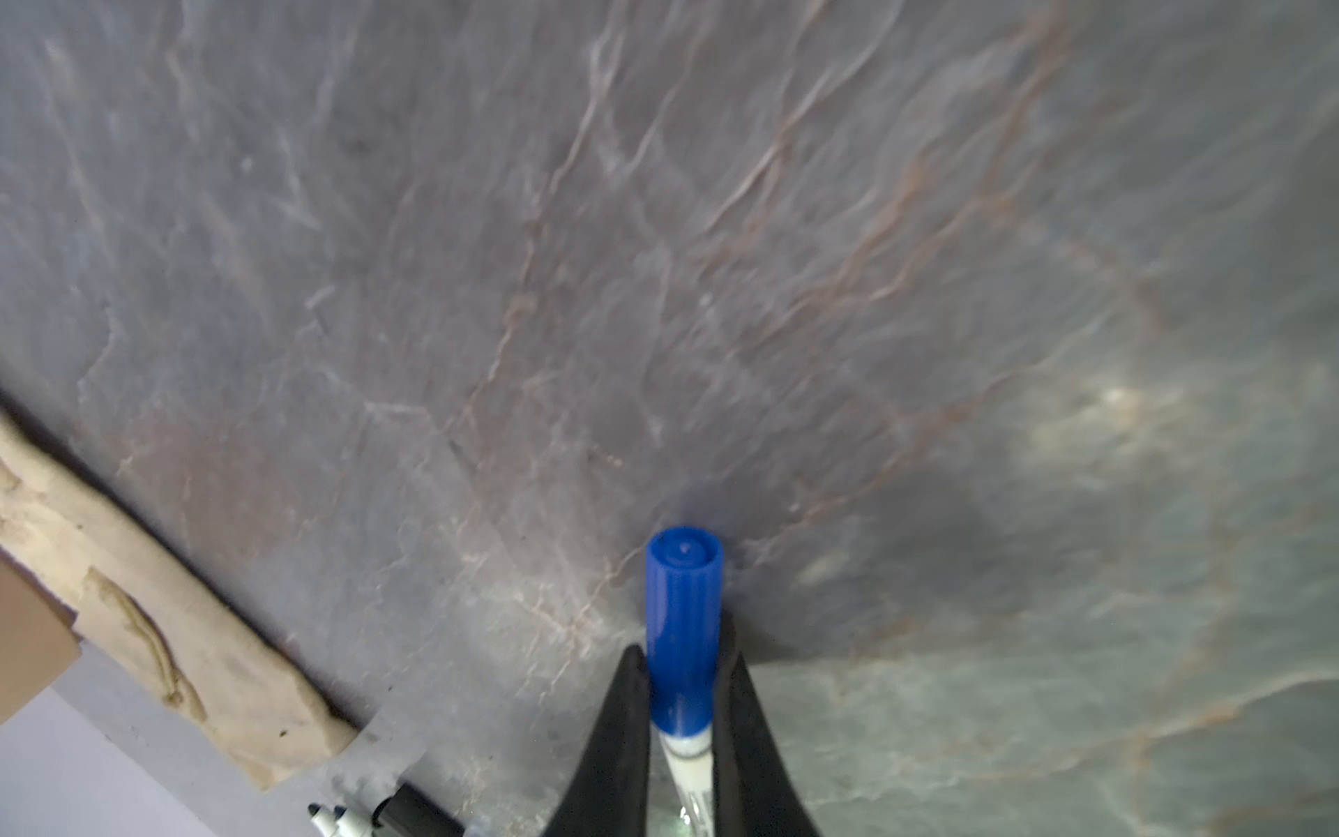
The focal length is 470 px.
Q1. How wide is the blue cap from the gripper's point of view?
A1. 0.5 inches.

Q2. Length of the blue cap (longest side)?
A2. 1.5 inches.

